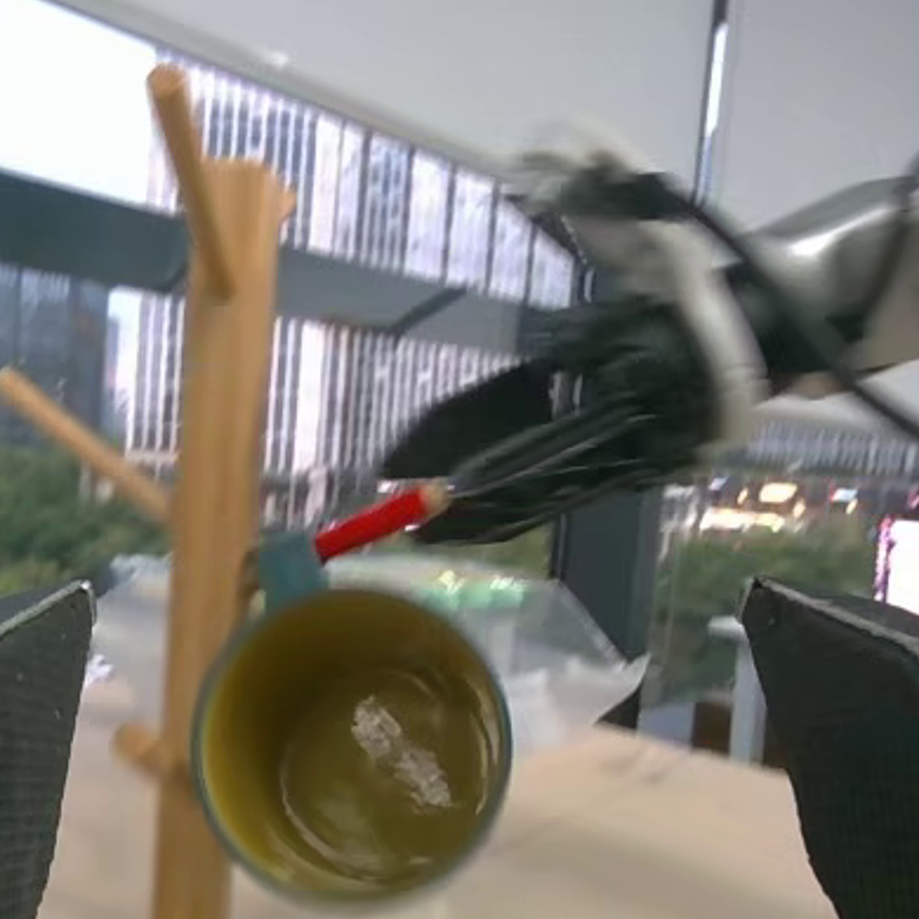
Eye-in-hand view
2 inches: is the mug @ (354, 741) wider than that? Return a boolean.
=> True
